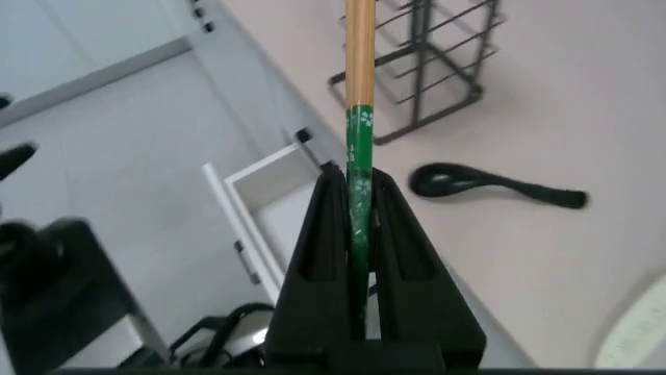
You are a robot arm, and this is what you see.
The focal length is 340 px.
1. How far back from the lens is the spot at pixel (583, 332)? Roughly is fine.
About 26 centimeters from the camera.
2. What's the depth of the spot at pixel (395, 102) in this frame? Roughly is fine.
The camera is 39 centimeters from the spot at pixel (395, 102).
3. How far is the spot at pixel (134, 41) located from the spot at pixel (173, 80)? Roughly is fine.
23 centimeters or so.
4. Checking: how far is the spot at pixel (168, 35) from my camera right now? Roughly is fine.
Depth: 159 centimeters.
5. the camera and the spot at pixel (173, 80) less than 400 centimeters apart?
yes
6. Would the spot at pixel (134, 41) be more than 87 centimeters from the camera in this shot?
yes
